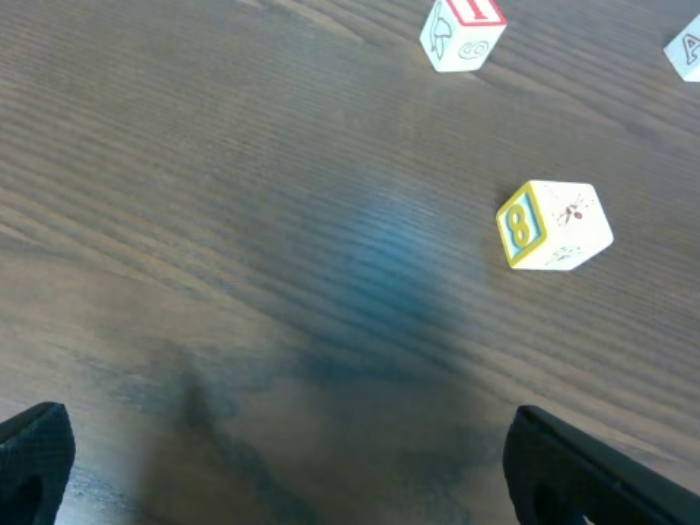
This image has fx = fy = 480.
**Gripper frame: the white block @ 464,26's up/down offset from the tool axis? Reply in plain English.**
On the wrist cam picture, the white block @ 464,26 is away from where the fingers aim, vertically, by 2.9 inches up.

**What is the forward (approach-axis) distance from the jaw tips to the white block @ 464,26? Reply in plain English.**
For the fingertips to be even with the white block @ 464,26, the arm must advance 7.9 inches.

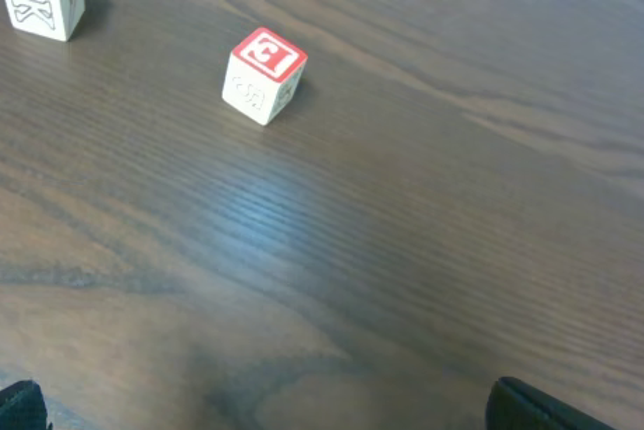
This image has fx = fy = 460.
**Gripper frame: the block @ 268,62's up/down offset from the tool axis? Reply in plain English.**
On the wrist cam picture, the block @ 268,62 is away from where the fingers aim, vertically, by 2.5 inches up.

**What is the forward (approach-axis) distance from the jaw tips to the block @ 268,62? Reply in plain English.**
For the fingertips to be even with the block @ 268,62, the arm must advance 6.6 inches.

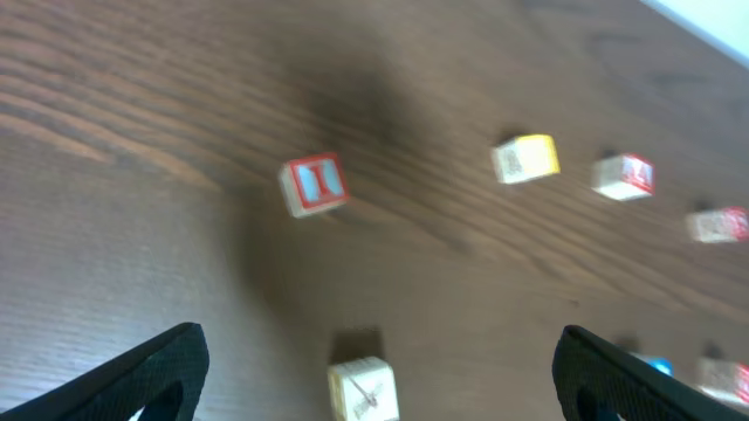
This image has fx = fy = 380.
**What is the forward (approach-axis) distance from the jaw tips to the white block @ 623,173? Reply in plain English.**
For the fingertips to be even with the white block @ 623,173, the arm must advance 9.5 inches.

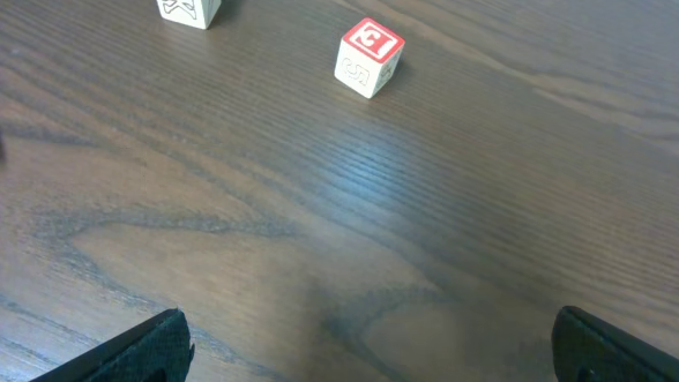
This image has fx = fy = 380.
**What is the forward (approach-axis) distance from the jaw tips to the block @ 372,46? Reply in plain English.**
For the fingertips to be even with the block @ 372,46, the arm must advance 6.6 inches.

